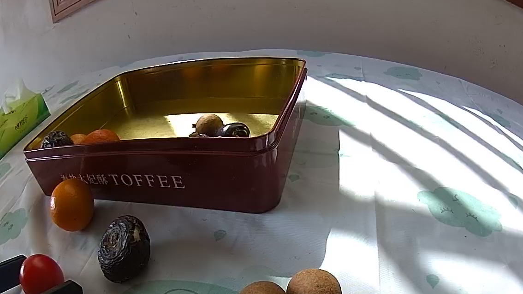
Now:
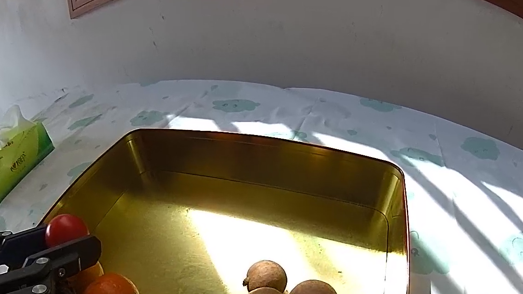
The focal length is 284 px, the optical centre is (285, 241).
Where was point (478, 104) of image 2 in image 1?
[410, 50]
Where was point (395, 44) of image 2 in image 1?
[329, 10]
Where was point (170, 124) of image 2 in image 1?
hidden
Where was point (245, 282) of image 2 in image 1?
[197, 127]
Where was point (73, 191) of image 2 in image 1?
[78, 108]
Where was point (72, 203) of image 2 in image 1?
[77, 116]
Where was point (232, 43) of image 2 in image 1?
[194, 27]
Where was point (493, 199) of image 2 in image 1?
[408, 97]
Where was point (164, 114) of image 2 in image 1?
hidden
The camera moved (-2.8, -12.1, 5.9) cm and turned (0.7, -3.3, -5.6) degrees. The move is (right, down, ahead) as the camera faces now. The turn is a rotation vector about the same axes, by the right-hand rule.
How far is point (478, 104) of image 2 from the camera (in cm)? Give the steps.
Match in image 1: (410, 50)
Lens distortion: too large to triangulate
Depth by eye ≈ 39.3 cm
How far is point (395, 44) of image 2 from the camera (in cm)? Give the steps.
Match in image 1: (329, 10)
Lens distortion: too large to triangulate
Depth by eye ≈ 38.0 cm
